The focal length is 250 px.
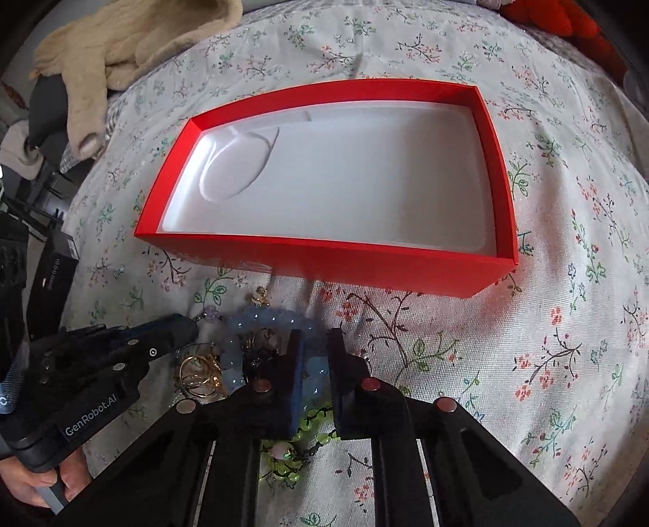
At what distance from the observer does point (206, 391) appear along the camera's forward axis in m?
0.14

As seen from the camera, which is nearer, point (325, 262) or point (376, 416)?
point (376, 416)

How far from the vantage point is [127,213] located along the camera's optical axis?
0.669 feet

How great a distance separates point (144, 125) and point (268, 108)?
13.15 inches

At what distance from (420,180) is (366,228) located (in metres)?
0.03

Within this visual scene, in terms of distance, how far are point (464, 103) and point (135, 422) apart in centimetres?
31.9

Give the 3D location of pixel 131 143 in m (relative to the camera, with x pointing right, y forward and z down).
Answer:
(-0.292, 0.270, -0.203)

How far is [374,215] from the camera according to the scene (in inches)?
3.94

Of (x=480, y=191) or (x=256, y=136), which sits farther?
(x=256, y=136)

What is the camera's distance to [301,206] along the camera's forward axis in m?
0.11

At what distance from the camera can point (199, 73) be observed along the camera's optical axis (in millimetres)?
273

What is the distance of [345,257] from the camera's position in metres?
0.09

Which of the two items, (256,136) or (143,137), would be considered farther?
(143,137)

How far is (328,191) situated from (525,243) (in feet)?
0.39

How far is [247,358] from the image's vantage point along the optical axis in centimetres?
13.2

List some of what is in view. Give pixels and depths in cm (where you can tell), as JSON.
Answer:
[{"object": "red rectangular cardboard box", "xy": [325, 260], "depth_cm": 9.3}, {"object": "gold metal ring", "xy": [198, 375]}]

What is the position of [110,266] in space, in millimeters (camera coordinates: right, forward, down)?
(-210, 188, -6)

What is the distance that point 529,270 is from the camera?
4.05 inches
